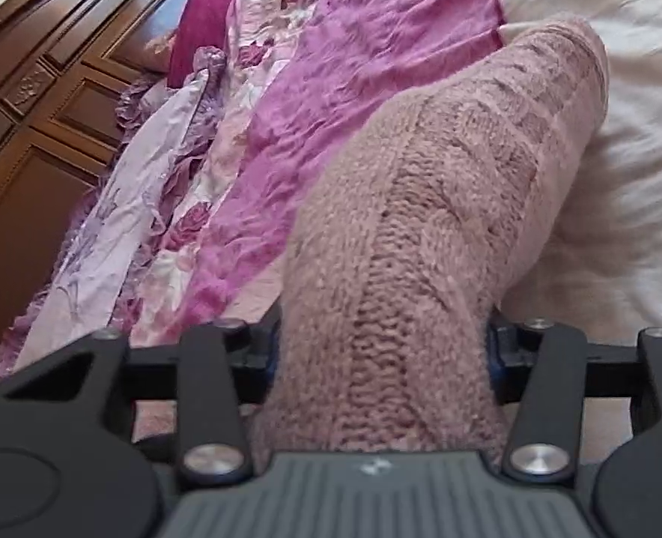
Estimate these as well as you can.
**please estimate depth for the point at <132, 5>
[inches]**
It's roughly 61.6 inches from the lens.

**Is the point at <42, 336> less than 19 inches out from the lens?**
nope

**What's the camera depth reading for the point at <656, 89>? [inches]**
Depth: 9.4 inches.

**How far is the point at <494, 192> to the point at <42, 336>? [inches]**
Somewhere around 32.9 inches.

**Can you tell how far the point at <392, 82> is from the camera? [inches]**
20.0 inches from the camera.

